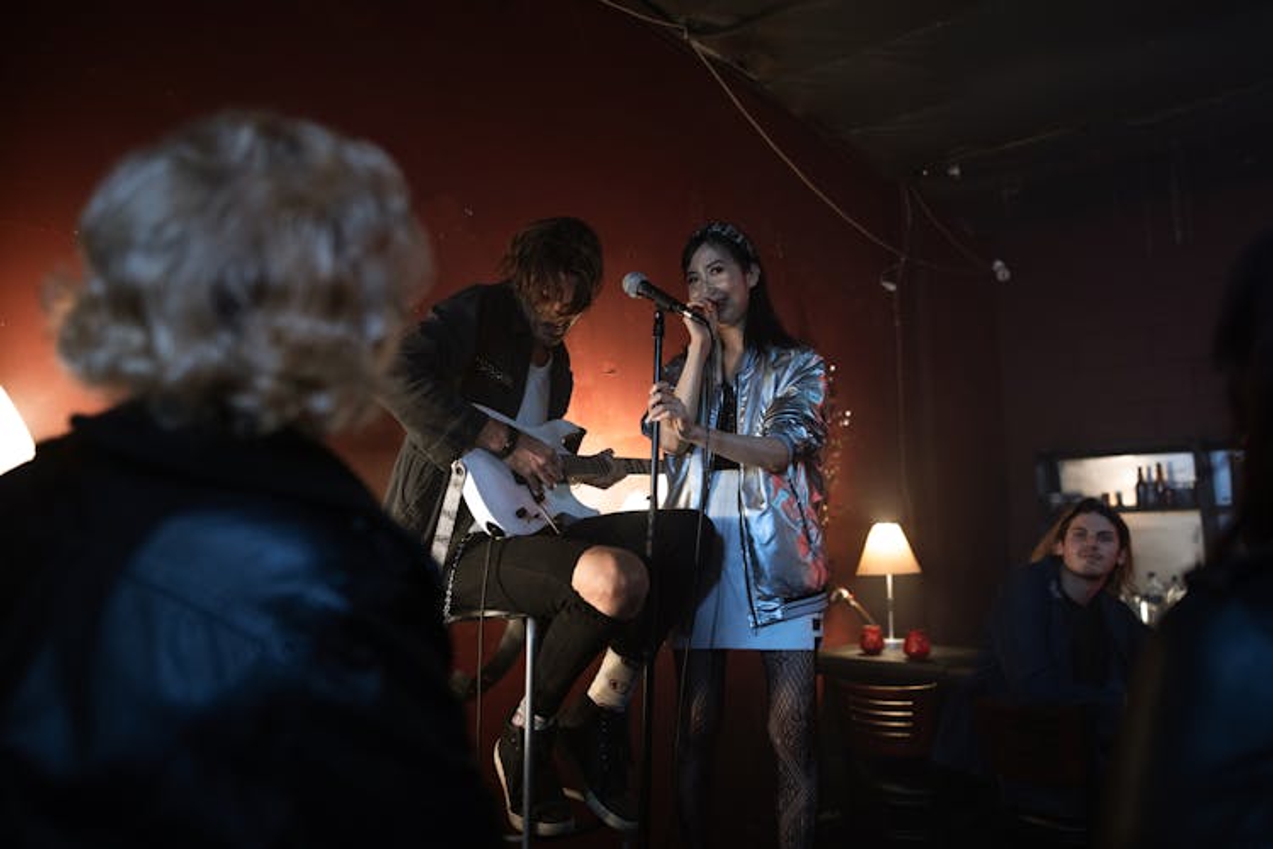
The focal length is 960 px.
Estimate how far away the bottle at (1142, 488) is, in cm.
641.8
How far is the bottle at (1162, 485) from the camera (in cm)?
634.8
